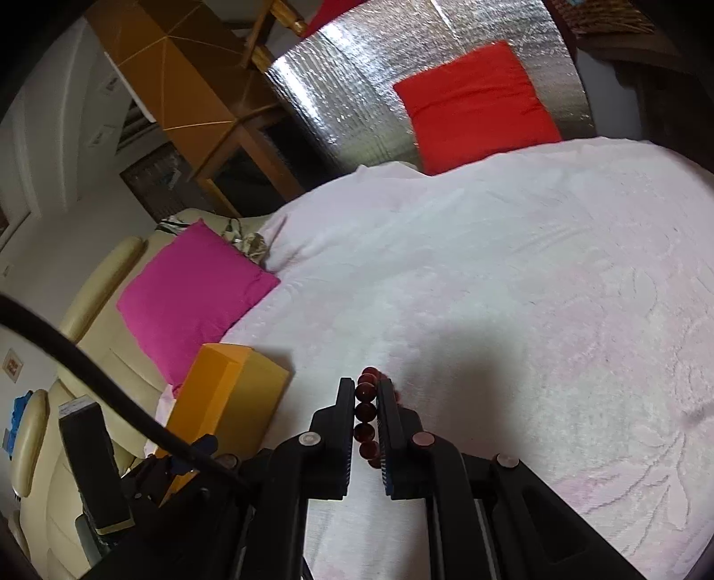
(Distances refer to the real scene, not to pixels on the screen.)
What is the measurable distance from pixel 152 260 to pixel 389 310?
2.315 ft

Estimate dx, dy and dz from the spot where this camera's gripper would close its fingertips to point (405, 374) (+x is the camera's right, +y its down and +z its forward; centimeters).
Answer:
(3.9, 2.0, 11.7)

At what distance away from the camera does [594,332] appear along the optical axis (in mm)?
160

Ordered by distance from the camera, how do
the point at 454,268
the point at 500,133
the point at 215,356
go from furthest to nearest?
the point at 500,133 > the point at 215,356 > the point at 454,268

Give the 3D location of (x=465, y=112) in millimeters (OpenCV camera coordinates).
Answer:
(276, -537, 545)

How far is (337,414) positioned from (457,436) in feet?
0.424

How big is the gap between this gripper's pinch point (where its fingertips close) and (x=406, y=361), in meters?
0.133

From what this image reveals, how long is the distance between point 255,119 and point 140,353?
0.874 meters

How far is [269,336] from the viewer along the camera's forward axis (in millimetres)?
446

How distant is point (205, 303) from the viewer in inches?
22.28

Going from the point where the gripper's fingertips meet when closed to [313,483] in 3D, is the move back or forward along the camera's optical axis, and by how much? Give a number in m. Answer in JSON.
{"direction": "back", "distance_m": 0.065}

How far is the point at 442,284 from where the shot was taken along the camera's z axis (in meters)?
0.295

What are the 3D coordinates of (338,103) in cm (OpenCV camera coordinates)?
(-8.3, -75.9, 77.5)

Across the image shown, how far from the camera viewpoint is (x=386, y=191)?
0.555 m

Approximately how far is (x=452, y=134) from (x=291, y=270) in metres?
0.555

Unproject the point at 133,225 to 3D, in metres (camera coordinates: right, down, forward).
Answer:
(-3.666, -1.420, 3.078)

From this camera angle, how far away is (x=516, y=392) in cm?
17.3

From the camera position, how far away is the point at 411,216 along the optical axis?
0.467m

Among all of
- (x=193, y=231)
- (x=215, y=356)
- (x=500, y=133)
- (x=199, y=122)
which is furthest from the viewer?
(x=199, y=122)

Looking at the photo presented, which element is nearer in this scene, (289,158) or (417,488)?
(417,488)

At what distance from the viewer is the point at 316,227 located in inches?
24.95

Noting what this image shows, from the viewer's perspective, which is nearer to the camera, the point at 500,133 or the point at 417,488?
the point at 417,488

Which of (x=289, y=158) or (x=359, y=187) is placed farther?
(x=289, y=158)

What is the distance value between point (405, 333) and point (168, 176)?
5.186 metres

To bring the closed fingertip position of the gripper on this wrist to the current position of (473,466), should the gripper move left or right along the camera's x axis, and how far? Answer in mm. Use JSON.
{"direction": "right", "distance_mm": 32}

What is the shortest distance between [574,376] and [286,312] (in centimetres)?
43.3

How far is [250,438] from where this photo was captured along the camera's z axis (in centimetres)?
27.3
